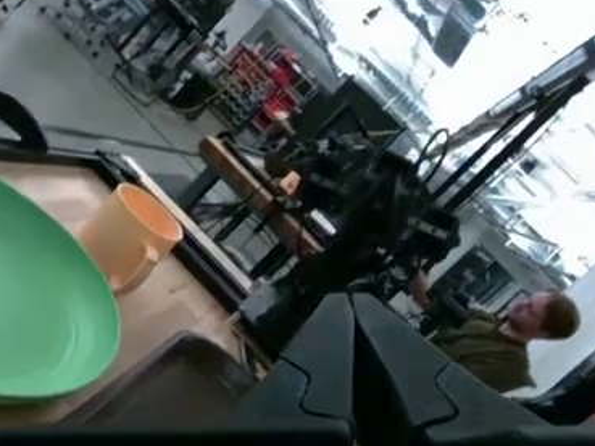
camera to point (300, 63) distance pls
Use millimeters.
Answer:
4974
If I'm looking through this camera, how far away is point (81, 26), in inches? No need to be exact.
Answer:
203
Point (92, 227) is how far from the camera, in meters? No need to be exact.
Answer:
0.55
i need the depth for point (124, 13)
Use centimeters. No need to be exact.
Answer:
508
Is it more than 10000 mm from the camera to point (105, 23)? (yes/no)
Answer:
No
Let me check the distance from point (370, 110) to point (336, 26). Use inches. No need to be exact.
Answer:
82
